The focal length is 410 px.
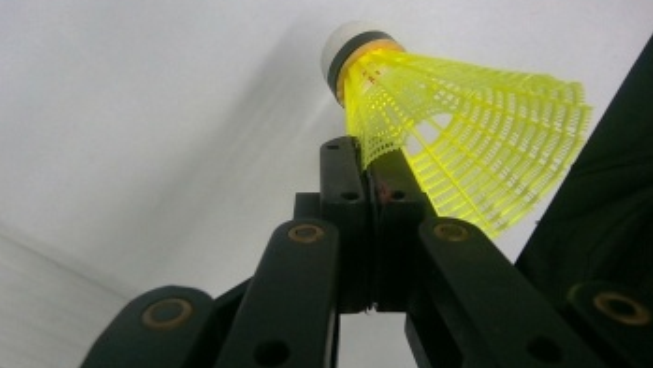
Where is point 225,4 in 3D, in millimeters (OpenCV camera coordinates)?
(-39, -70, 161)

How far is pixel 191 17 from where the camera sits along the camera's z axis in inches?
6.24

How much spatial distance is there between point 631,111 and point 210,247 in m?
0.28

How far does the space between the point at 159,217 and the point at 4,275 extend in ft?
0.18

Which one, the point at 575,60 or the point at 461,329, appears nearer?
the point at 461,329

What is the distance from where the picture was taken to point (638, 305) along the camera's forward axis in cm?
6.0

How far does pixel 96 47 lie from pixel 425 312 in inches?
5.76

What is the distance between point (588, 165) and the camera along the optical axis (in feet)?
0.89

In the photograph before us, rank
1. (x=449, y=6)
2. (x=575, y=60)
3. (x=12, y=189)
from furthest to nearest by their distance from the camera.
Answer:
1. (x=575, y=60)
2. (x=449, y=6)
3. (x=12, y=189)

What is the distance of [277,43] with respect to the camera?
16.8cm

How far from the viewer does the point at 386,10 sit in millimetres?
179

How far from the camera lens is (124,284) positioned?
0.16 metres

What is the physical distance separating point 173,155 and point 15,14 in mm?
69

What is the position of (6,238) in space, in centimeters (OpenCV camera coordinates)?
(-11.5, 2.0, 14.6)

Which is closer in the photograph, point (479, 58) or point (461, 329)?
point (461, 329)

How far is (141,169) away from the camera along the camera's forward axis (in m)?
0.16

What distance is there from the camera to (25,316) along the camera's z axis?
149 millimetres
